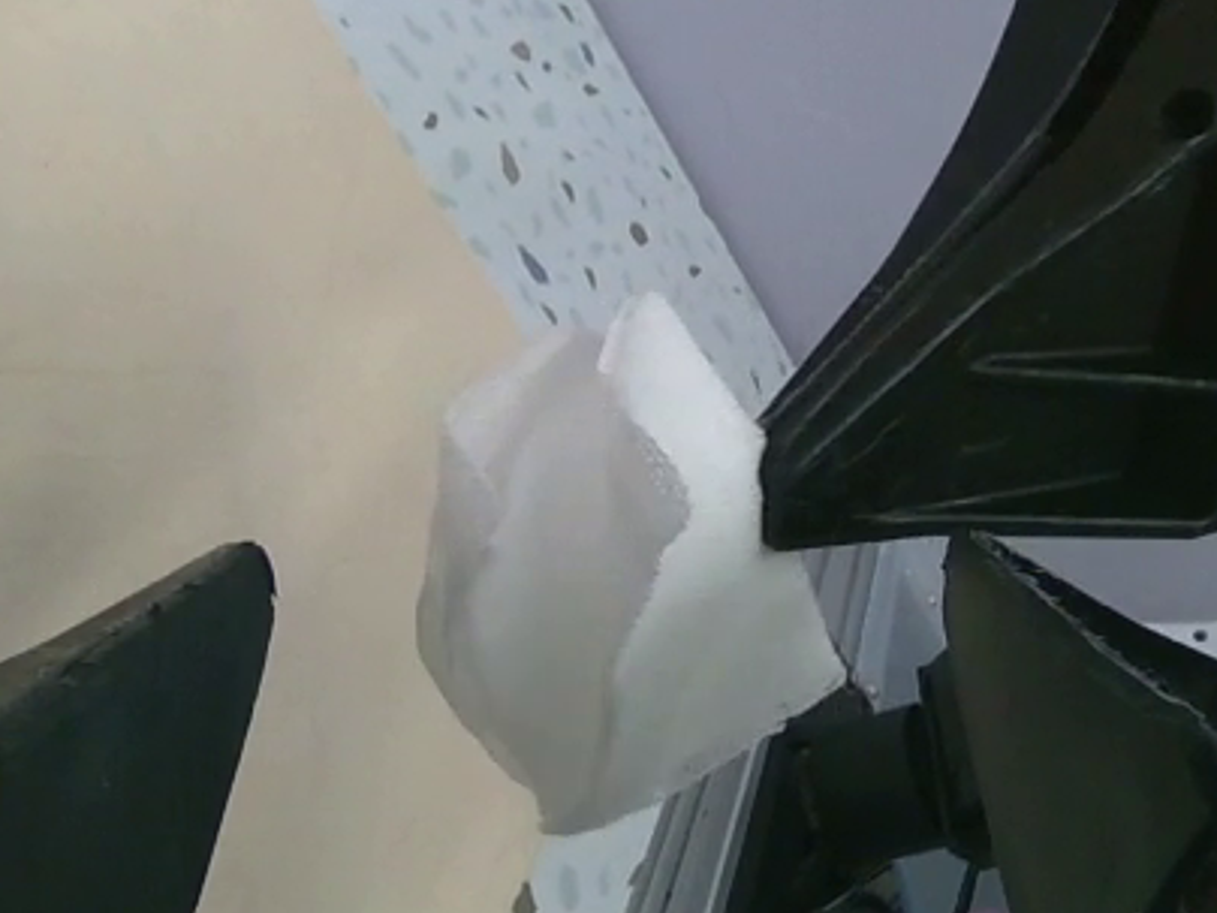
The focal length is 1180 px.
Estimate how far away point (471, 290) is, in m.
0.47
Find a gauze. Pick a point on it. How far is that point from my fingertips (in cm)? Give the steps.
Where the fingertips would meet: at (608, 556), depth ~ 14.8 cm
Gauze: at (591, 598), depth ~ 13.4 cm
Ahead = object depth - fingertip depth = 13.4 - 14.8 = -1.4 cm
Right of the fingertips ~ -0.1 cm
Down from the fingertips ~ 0.2 cm
Distance = sqrt(ahead**2 + right**2 + down**2) = sqrt((-1.4)**2 + (-0.1)**2 + 0.2**2) = 1.4 cm
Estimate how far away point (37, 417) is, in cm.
28.3
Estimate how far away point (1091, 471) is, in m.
0.18
